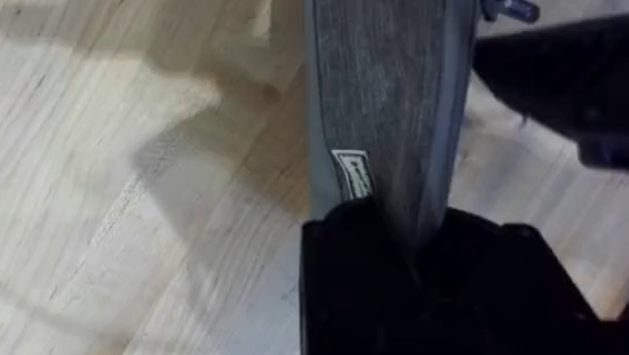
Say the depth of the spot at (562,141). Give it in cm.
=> 29.1
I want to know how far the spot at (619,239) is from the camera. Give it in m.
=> 0.325
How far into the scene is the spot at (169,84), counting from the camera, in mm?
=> 209
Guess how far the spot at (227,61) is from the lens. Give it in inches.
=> 8.5
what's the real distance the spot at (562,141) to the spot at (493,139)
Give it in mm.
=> 55
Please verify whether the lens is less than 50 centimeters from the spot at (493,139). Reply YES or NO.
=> YES.
